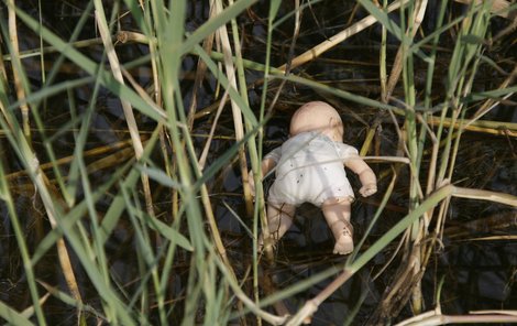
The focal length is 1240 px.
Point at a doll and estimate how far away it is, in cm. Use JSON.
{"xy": [315, 175], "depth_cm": 179.7}
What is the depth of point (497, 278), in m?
1.77
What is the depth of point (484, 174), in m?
1.93
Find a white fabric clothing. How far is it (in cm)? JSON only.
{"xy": [310, 170], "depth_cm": 180.4}
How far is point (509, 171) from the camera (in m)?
1.94
